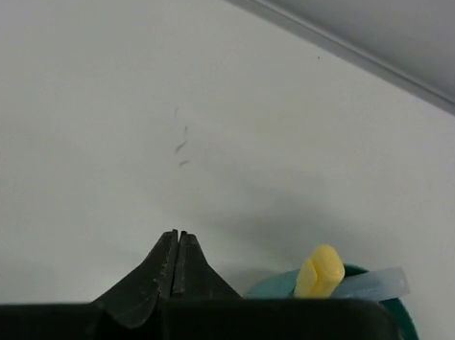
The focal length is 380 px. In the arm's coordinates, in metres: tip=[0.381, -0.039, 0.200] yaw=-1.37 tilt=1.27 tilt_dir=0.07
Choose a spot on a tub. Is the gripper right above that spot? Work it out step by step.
Tub: at (405, 323)
Spot straight below the gripper: (97, 293)
Error right in the image ≈ 0.240 m
Error up in the image ≈ -0.025 m
Image right, in the arm's axes = (cos(yaw), sin(yaw)) = (cos(-1.37), sin(-1.37)) = (0.199, -0.980)
Image up, in the arm's axes = (-sin(yaw), cos(yaw)) = (0.980, 0.199)
Move = error right × image right + error up × image up = 0.240 × (0.199, -0.980) + (-0.025) × (0.980, 0.199) = (0.023, -0.240) m
Target = tip + move = (0.381, -0.039) + (0.023, -0.240) = (0.404, -0.279) m
Length of the move = √(0.023² + (-0.240)²) = 0.241 m
Lined up (within 0.02 m)? 0.241 ≥ 0.02, so no
